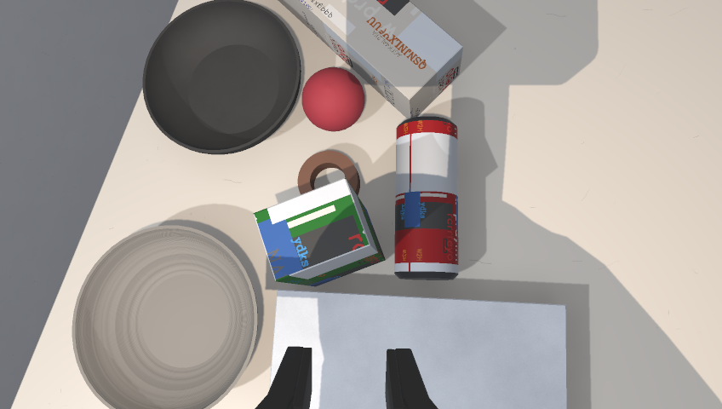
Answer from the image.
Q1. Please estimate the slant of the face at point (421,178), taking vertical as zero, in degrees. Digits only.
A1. 82

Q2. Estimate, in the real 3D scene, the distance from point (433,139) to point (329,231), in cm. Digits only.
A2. 13.8

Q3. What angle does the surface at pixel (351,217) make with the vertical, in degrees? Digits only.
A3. 90

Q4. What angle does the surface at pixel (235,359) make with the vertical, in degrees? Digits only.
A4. 45

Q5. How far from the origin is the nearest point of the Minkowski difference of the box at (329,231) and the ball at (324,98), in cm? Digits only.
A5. 7.2

